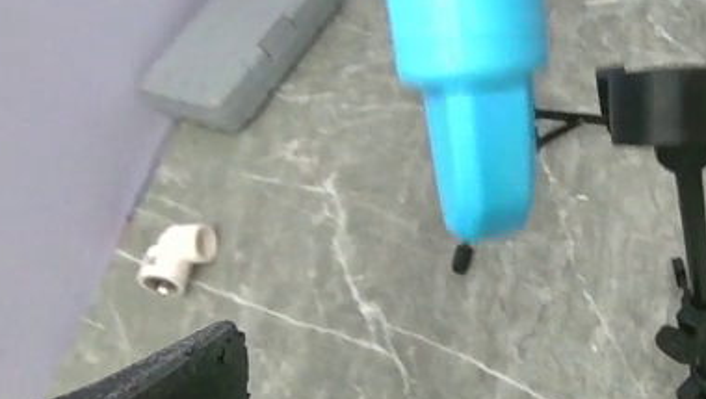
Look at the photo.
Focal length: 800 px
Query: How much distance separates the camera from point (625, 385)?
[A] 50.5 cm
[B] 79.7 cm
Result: A
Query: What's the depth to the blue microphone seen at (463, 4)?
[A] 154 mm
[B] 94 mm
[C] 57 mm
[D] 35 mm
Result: A
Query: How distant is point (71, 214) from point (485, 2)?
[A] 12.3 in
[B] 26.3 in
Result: B
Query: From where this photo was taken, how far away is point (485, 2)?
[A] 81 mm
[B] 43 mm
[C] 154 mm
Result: C
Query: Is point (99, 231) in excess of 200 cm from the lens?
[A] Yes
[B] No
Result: B
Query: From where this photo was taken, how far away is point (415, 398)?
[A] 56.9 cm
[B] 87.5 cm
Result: A
